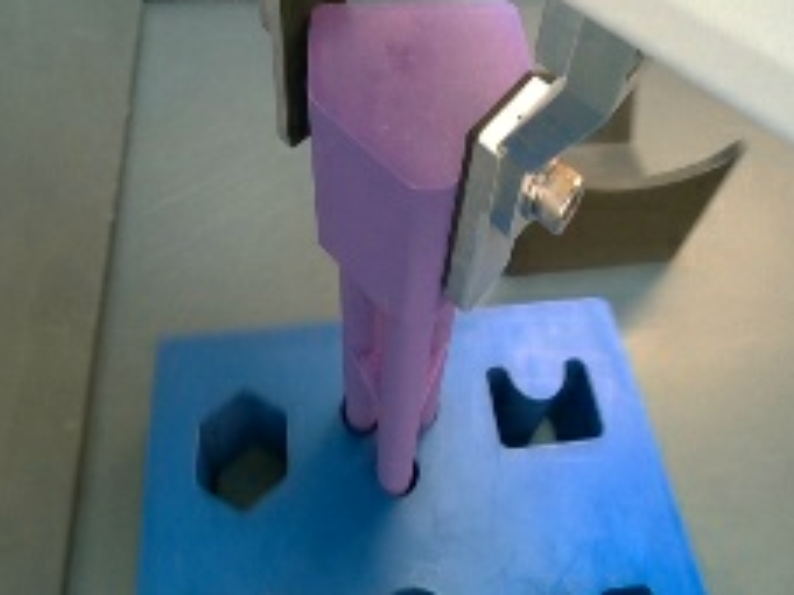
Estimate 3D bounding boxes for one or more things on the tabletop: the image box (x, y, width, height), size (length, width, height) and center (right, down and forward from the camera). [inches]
brown curved block: [507, 144, 238, 132]; [4.6, 0.4, 2.5]; [5.2, -1.3, 13.5] in

